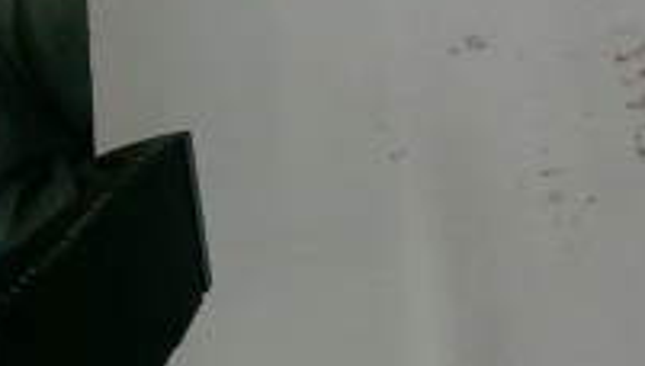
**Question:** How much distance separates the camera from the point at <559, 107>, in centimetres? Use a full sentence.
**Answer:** The camera sees the point at <559, 107> at a depth of 29 centimetres.

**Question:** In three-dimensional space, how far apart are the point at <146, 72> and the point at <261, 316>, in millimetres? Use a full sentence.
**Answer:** Measured point to point, the point at <146, 72> and the point at <261, 316> are 115 millimetres apart.

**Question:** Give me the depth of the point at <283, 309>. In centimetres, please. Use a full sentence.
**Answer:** Along the camera's viewing axis, the point at <283, 309> is 29 centimetres out.

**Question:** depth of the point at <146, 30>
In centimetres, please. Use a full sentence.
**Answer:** The distance from the camera to the point at <146, 30> is 32 centimetres.

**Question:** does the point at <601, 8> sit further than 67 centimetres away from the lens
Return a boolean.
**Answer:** false

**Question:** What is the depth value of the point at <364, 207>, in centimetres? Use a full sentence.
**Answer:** Seen from the camera, the point at <364, 207> lies at a depth of 29 centimetres.

